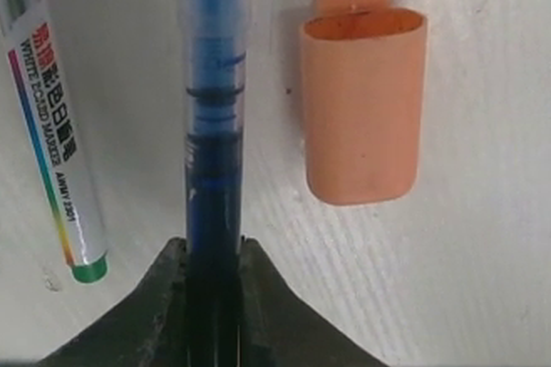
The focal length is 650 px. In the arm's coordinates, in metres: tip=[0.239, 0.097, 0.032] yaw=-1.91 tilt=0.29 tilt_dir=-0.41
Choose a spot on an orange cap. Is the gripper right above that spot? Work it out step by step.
Orange cap: pixel (362, 46)
Going straight down, the gripper lands at: (215, 252)
Gap right in the picture ~ 0.026 m
Gap up in the picture ~ 0.052 m
Picture right, in the arm's axes = (cos(yaw), sin(yaw)) = (cos(-1.91), sin(-1.91)) = (-0.333, -0.943)
Picture up, in the arm's axes = (-sin(yaw), cos(yaw)) = (0.943, -0.333)
Move = gap right * picture right + gap up * picture up = 0.026 * (-0.333, -0.943) + 0.052 * (0.943, -0.333) = (0.040, -0.042) m
New position = tip + move = (0.239, 0.097) + (0.040, -0.042) = (0.279, 0.055) m
Distance to move = sqrt(0.040**2 + (-0.042)**2) = 0.058 m
Lined up (within 0.02 m)? 0.058 >= 0.02, so no
